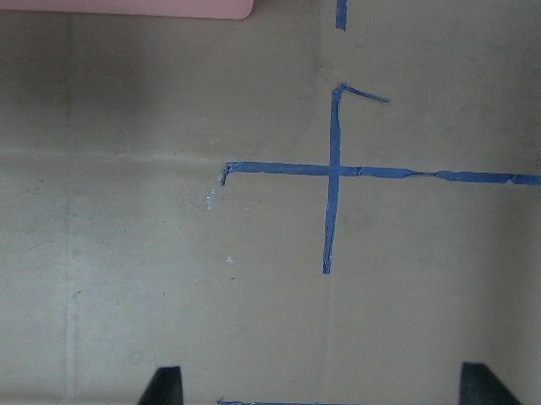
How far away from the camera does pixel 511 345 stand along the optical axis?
0.46 m

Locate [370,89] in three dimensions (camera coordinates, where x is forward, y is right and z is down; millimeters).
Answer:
(442, 97, -110)

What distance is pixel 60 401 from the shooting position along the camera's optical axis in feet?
1.49

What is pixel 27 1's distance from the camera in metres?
0.39

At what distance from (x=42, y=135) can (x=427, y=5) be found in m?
0.39

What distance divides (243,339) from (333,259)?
12.1 cm

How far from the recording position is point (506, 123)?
1.466 ft

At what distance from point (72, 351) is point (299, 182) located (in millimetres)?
278

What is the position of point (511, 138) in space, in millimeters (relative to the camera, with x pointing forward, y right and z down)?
(448, 239, -64)

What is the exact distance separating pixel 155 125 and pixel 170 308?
0.18 m

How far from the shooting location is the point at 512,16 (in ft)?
1.45

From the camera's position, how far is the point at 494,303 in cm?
45.7

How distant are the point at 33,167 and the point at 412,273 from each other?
0.38 meters

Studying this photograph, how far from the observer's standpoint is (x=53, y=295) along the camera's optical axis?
0.45 meters

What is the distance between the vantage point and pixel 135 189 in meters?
0.44

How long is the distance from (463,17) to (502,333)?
1.049 feet

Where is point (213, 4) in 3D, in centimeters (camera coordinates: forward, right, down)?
(38.3, -4.7, -16.4)

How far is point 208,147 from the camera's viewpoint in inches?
17.42
